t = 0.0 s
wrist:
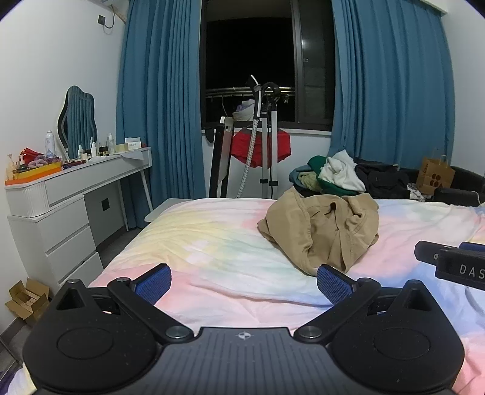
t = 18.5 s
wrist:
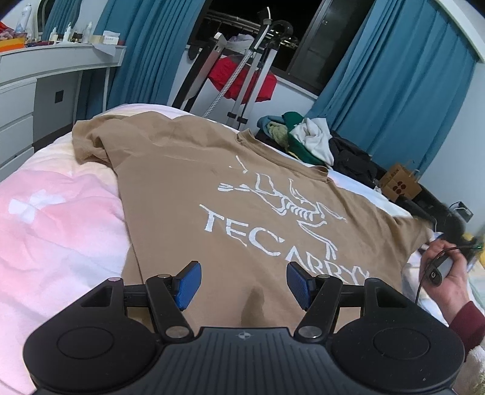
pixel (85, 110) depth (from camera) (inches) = 56.3
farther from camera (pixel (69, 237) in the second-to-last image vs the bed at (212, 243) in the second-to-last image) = pixel (69, 237) in the second-to-last image
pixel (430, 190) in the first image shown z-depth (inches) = 52.9
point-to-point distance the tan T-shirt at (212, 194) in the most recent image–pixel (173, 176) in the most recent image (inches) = 2.3
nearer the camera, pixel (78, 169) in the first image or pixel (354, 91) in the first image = pixel (78, 169) in the first image
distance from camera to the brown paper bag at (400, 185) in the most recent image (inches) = 59.4
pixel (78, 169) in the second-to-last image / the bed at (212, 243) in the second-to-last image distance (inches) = 37.7
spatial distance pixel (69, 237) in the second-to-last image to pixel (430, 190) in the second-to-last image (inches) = 96.9
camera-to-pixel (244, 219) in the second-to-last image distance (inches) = 22.7
